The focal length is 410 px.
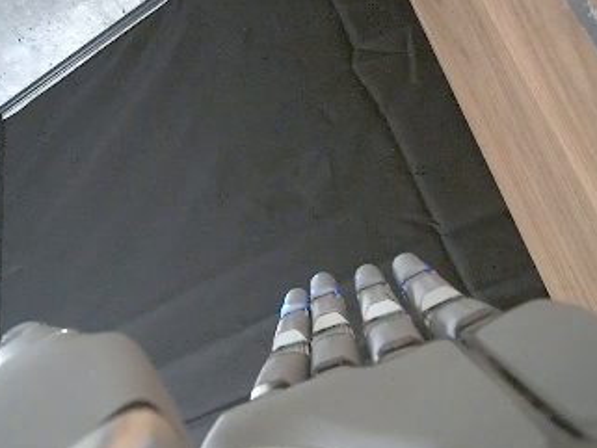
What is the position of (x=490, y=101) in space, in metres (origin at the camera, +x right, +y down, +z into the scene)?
(0.197, -0.114, 0.463)

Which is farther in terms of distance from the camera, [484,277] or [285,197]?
[285,197]

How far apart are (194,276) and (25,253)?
38.6 centimetres

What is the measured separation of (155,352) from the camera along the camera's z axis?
0.569 m

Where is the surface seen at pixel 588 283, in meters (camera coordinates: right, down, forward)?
(0.244, 0.049, 0.369)

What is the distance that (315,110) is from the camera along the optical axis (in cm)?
64.1

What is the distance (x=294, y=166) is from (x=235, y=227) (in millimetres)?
119

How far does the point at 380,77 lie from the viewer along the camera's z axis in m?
0.625

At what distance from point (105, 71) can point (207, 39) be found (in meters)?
0.243

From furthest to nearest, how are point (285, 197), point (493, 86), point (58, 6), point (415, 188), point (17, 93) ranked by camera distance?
point (17, 93)
point (58, 6)
point (285, 197)
point (415, 188)
point (493, 86)

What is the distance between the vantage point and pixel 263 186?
0.618 meters

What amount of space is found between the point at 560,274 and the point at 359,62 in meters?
0.386

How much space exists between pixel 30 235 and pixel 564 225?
2.716ft

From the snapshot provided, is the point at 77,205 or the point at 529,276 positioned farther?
the point at 77,205

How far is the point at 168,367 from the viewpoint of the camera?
55.3 cm

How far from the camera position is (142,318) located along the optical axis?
0.598 meters

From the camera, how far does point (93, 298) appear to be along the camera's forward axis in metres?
0.643

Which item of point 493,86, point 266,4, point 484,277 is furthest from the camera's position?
point 266,4

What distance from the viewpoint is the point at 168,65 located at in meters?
0.793

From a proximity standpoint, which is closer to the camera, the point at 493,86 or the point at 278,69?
the point at 493,86

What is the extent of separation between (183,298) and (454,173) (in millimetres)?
396

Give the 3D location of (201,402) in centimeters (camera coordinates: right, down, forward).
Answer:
(-12.9, 21.7, 51.7)

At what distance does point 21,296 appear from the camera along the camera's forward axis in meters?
0.699
